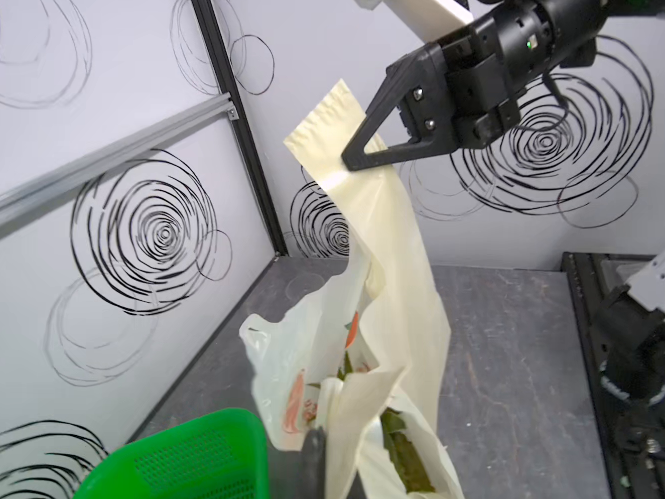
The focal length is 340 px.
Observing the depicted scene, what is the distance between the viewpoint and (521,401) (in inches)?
20.15

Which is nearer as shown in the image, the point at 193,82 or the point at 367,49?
the point at 367,49

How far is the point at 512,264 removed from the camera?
80.0cm

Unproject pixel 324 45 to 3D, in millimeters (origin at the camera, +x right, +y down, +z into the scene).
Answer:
(-17, -399, 707)

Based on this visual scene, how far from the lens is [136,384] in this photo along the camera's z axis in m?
0.647

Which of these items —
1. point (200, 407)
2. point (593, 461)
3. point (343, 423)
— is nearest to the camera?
point (343, 423)

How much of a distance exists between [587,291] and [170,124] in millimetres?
856

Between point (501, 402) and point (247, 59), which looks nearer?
point (501, 402)

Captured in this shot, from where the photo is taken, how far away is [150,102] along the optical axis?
654 mm

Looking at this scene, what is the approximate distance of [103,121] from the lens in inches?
22.60

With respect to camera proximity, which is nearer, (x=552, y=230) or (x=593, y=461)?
(x=593, y=461)

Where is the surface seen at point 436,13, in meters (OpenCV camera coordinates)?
(0.067, -0.142, 0.221)

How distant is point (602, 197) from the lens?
660mm

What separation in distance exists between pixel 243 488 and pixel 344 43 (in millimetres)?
764

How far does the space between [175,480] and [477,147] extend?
574 mm

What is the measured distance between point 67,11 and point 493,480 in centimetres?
89.2

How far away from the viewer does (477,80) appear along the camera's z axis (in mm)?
207

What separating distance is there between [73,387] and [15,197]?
30.3 cm

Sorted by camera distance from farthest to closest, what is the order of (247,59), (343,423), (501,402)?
(247,59), (501,402), (343,423)

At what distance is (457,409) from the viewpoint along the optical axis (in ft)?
1.712

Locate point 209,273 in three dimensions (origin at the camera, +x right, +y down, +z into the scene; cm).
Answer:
(-30.1, 5.6, 81.4)

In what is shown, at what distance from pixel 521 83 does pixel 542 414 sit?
453 millimetres

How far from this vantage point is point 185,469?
493 mm
